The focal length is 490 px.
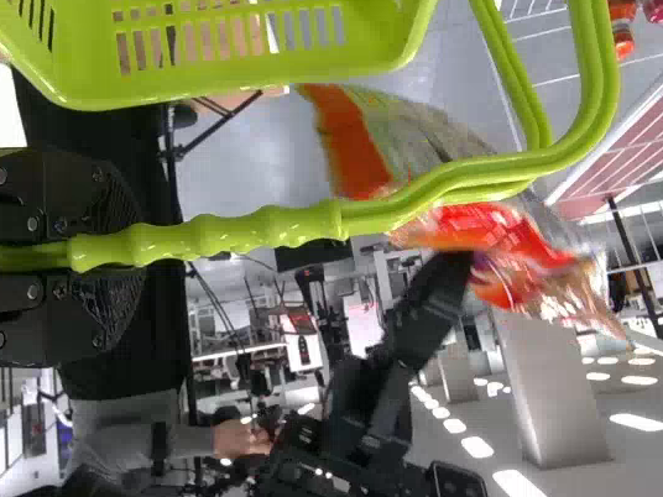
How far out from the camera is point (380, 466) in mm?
337

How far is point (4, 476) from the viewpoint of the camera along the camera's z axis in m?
6.193

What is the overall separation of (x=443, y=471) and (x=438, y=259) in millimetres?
191

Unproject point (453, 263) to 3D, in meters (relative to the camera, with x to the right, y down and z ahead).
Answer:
(0.077, 0.010, 0.312)

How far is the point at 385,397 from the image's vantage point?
0.315 m

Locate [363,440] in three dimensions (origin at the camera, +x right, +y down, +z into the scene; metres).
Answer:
(0.021, 0.128, 0.322)

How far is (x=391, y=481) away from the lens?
358mm

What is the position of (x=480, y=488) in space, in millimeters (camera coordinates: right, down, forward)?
(119, 193, 389)

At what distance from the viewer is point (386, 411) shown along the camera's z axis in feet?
1.035

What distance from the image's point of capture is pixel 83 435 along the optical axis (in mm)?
1148

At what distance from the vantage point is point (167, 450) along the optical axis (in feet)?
3.809

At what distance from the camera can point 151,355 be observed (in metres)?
1.172

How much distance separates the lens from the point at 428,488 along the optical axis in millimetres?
377

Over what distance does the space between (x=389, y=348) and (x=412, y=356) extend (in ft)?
0.053
